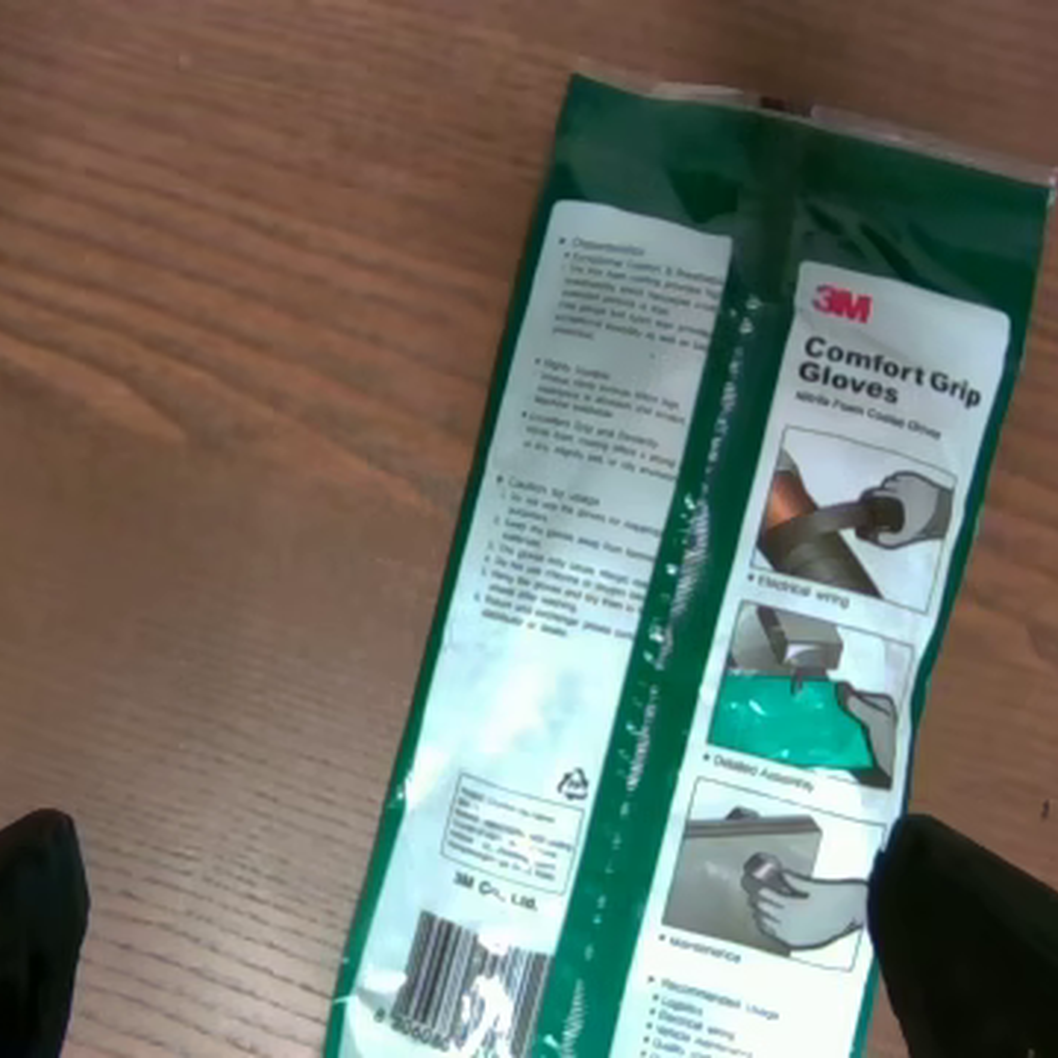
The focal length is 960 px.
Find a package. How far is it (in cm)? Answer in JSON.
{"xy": [777, 283], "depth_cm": 25.6}
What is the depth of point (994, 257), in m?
0.262
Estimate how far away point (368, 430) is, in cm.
27.2
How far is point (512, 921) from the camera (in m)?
0.246
